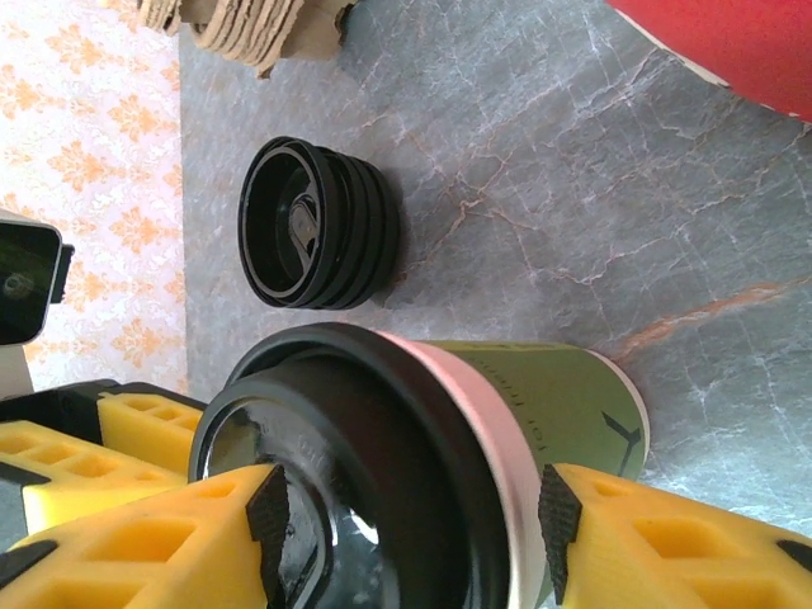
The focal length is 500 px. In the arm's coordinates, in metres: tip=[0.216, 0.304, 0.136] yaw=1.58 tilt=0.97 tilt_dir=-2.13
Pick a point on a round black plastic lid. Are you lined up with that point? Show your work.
Round black plastic lid: pixel (344, 444)
Going straight down, the gripper lands at: (413, 486)
Gap right in the picture ~ -0.009 m
Gap up in the picture ~ 0.007 m
Picture right, in the arm's axes = (cos(yaw), sin(yaw)) = (cos(1.58), sin(1.58)) = (-0.009, 1.000)
Picture up, in the arm's axes = (-sin(yaw), cos(yaw)) = (-1.000, -0.009)
Move = gap right * picture right + gap up * picture up = -0.009 * (-0.009, 1.000) + 0.007 * (-1.000, -0.009) = (-0.007, -0.009) m
Goal = tip + move = (0.216, 0.304) + (-0.007, -0.009) = (0.209, 0.295) m
Distance to move = sqrt((-0.007)**2 + (-0.009)**2) = 0.011 m
Lined up (within 0.02 m)? 0.011 < 0.02, so yes
